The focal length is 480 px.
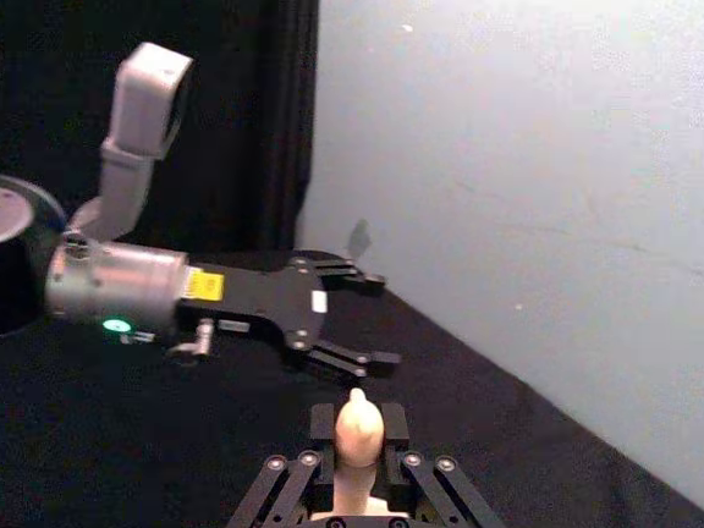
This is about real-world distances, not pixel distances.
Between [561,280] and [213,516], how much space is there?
383 mm

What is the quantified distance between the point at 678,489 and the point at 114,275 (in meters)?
0.47

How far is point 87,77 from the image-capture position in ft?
2.53

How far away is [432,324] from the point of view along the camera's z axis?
0.64m

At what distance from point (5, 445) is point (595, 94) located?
0.57 meters

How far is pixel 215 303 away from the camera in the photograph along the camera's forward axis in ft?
1.00

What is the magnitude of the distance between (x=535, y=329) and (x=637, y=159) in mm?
195

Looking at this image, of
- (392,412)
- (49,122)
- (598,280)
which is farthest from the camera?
(49,122)

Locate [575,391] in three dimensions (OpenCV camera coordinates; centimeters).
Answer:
(22.2, 12.8, 48.5)

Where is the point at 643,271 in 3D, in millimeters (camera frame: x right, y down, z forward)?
(253, 7, 424)

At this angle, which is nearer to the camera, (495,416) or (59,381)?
(59,381)

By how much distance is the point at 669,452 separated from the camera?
41.3 centimetres

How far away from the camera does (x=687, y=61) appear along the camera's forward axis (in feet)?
1.27

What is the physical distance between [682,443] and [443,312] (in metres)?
0.30

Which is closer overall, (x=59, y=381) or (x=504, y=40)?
(x=59, y=381)

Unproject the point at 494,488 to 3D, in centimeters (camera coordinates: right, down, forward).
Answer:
(11.0, 17.4, 37.5)

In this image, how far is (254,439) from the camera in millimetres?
388

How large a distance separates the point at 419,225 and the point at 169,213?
1.616ft

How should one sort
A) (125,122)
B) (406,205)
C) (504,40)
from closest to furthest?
(125,122), (504,40), (406,205)

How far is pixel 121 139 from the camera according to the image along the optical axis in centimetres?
22.3

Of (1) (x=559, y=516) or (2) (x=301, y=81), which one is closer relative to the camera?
(1) (x=559, y=516)

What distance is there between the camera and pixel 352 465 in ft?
0.48

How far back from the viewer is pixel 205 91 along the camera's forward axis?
859 millimetres
